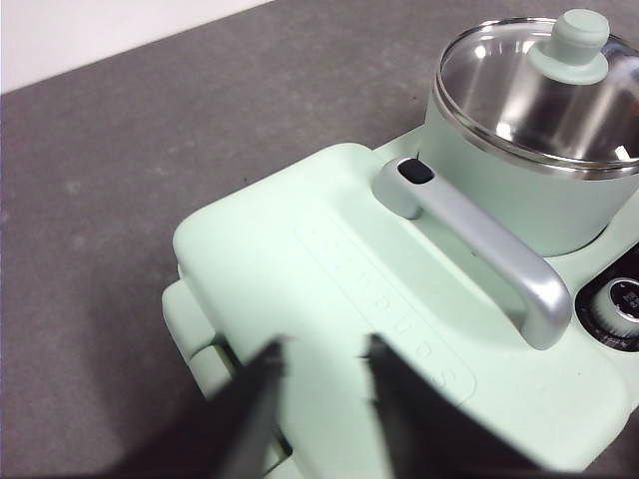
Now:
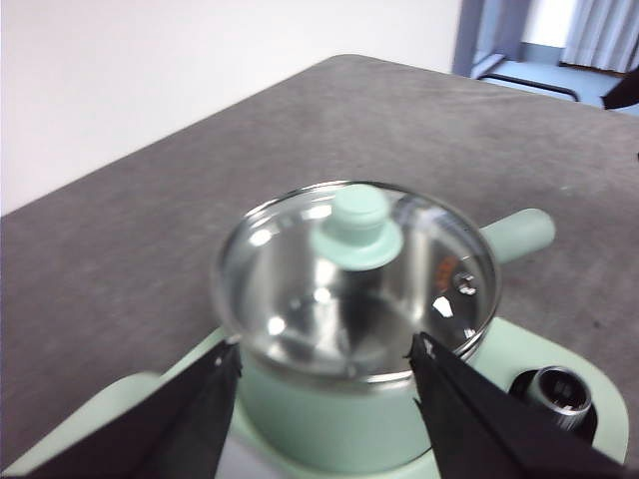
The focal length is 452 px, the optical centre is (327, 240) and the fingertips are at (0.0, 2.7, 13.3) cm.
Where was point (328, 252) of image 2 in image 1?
[543, 65]
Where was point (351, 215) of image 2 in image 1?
[575, 32]
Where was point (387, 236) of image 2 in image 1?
[597, 62]
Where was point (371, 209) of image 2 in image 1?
[595, 30]
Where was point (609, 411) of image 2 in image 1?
out of view
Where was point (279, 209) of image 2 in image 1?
[501, 32]
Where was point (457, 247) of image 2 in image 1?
out of view
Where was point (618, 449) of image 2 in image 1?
out of view
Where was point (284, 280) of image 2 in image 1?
[480, 100]
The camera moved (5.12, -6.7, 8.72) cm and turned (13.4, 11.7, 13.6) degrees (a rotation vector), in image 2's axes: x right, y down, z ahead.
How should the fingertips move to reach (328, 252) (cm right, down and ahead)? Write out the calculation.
Same point in image 1: (543, 65)
Lens distortion: small
With the camera's turn undone = (543, 65) rotated by (-13.4, -11.7, -13.6) degrees = (400, 155)
Shift in y = 155 - 252 = -97 px
Pixels from centre = 155 - 240 = -85 px
Depth = (focal length * move down - pixels from centre * move ahead) / shift = (452 * (-6.7) - (-85) * 8.72) / (-97) = (-3028.4 - (-741.2)) / (-97) = -2287.2 / (-97) = 23.6 cm
Right of the camera = (x - centre x) * depth / focal length = (328 - 327) * 23.6 / 452 = 0.1 cm
Down from the camera = (y - centre y) * depth / focal length = (252 - 240) * 23.6 / 452 = 0.6 cm
From the fingertips = (right, down, depth) - fingertips = (0.1, 0.6, 23.6) - (0.0, 2.7, 13.3) = (0.1, -2.1, 10.3) cm
Would the fingertips close on that exact spot? no
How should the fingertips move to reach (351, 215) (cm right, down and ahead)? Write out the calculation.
Same point in image 1: (575, 32)
Lens distortion: small
With the camera's turn undone = (575, 32) rotated by (-13.4, -11.7, -13.6) degrees = (417, 125)
Shift in y = 125 - 215 = -90 px
Pixels from centre = 125 - 240 = -115 px
Depth = (focal length * move down - pixels from centre * move ahead) / shift = (452 * (-6.7) - (-115) * 8.72) / (-90) = (-3028.4 - (-1002.8)) / (-90) = -2025.6 / (-90) = 22.5 cm
Right of the camera = (x - centre x) * depth / focal length = (351 - 327) * 22.5 / 452 = 1.2 cm
Down from the camera = (y - centre y) * depth / focal length = (215 - 240) * 22.5 / 452 = -1.2 cm
From the fingertips = (right, down, depth) - fingertips = (1.2, -1.2, 22.5) - (0.0, 2.7, 13.3) = (1.2, -3.9, 9.2) cm
Would the fingertips close on that exact spot? no
